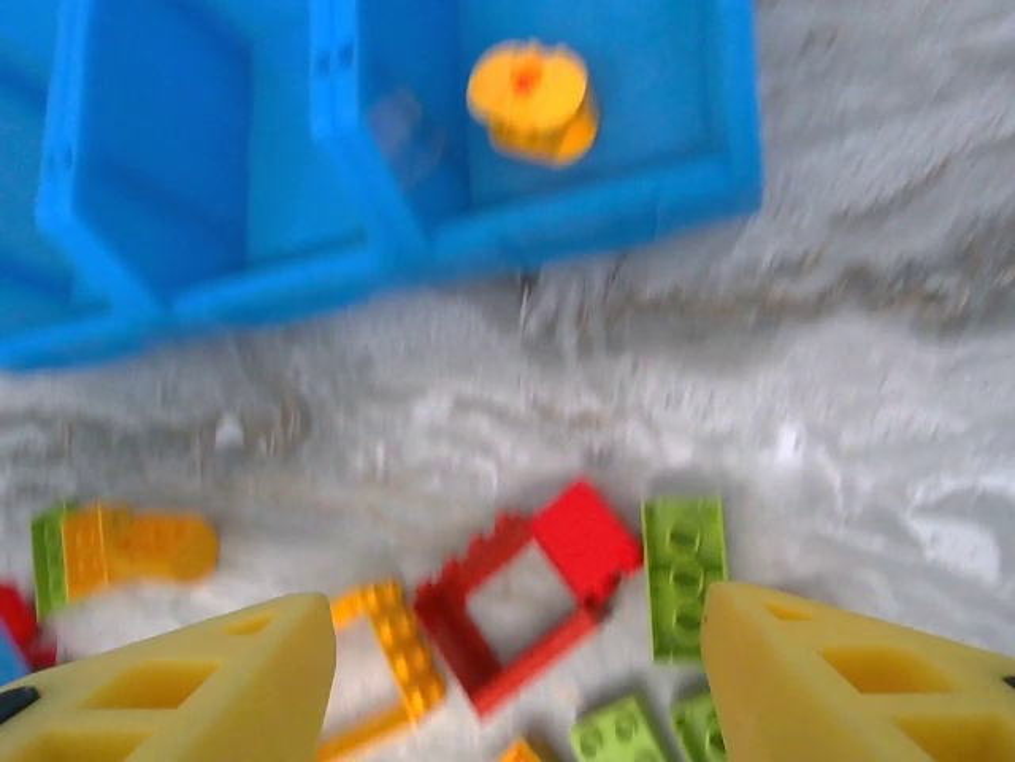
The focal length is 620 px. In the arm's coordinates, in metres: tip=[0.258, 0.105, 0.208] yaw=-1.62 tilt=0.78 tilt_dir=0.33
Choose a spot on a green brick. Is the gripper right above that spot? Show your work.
Green brick: at (682, 527)
Where the gripper would land: (663, 572)
Error right in the image ≈ 0.009 m
Error up in the image ≈ 0.017 m
Image right, in the arm's axes = (cos(yaw), sin(yaw)) = (cos(-1.62), sin(-1.62)) = (-0.049, -0.999)
Image up, in the arm's axes = (-sin(yaw), cos(yaw)) = (0.999, -0.049)
Move = error right · image right + error up · image up = 0.009 · (-0.049, -0.999) + 0.017 · (0.999, -0.049) = (0.017, -0.010) m
Target = tip + move = (0.258, 0.105) + (0.017, -0.010) = (0.275, 0.095) m
Distance to move = √(0.017² + (-0.010)²) = 0.01972 m
Lined up (within 0.02 m)? 0.01972 < 0.02, so yes
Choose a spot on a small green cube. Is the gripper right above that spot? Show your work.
Small green cube: at (695, 723)
Where the gripper would land: (663, 572)
Error right in the image ≈ 0.008 m
Error up in the image ≈ -0.056 m
Image right, in the arm's axes = (cos(yaw), sin(yaw)) = (cos(-1.62), sin(-1.62)) = (-0.049, -0.999)
Image up, in the arm's axes = (-sin(yaw), cos(yaw)) = (0.999, -0.049)
Move = error right · image right + error up · image up = 0.008 · (-0.049, -0.999) + (-0.056) · (0.999, -0.049) = (-0.056, -0.005) m
Target = tip + move = (0.258, 0.105) + (-0.056, -0.005) = (0.202, 0.100) m
Distance to move = √((-0.056)² + (-0.005)²) = 0.056 m
Lined up (within 0.02 m)? 0.056 ≥ 0.02, so no
